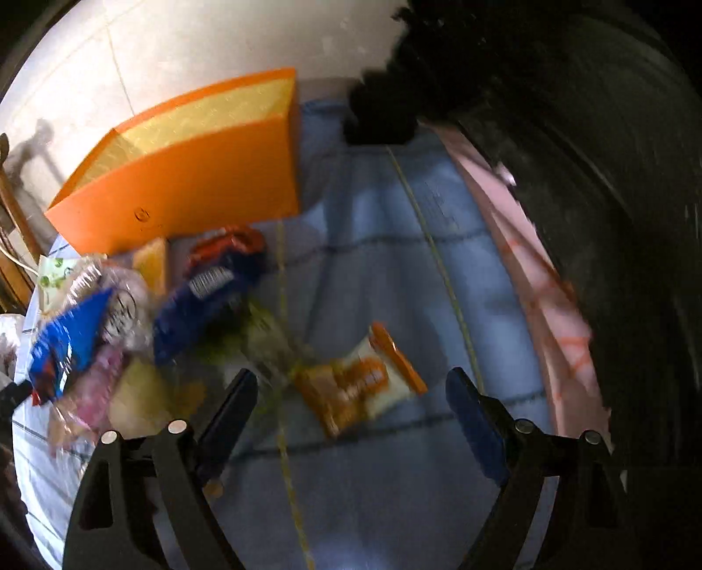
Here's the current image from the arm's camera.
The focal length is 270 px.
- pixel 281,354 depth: 8 in.
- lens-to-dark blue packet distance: 6 in.
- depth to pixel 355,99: 11 in.
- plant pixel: Not in frame.
